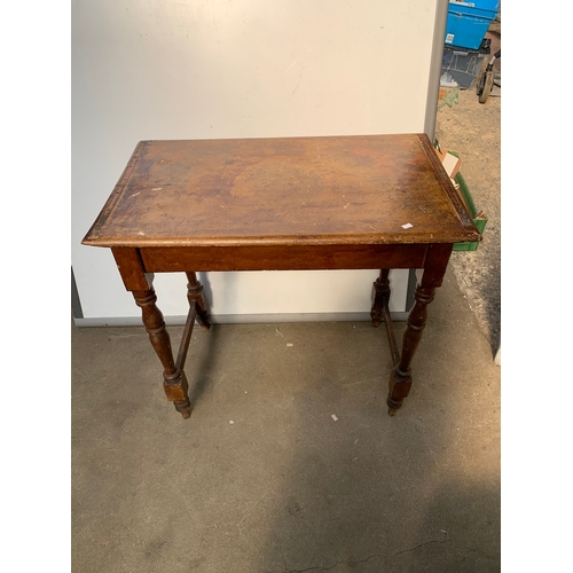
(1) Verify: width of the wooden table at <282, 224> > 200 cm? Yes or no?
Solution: no
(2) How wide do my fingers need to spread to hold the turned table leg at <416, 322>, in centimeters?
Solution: Looks like 4.9 cm.
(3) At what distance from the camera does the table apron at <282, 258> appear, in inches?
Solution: The depth is 60.8 in.
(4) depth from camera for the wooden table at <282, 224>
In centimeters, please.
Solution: That's 149.1 cm.
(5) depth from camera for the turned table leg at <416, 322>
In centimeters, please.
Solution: Its depth is about 171.1 cm.
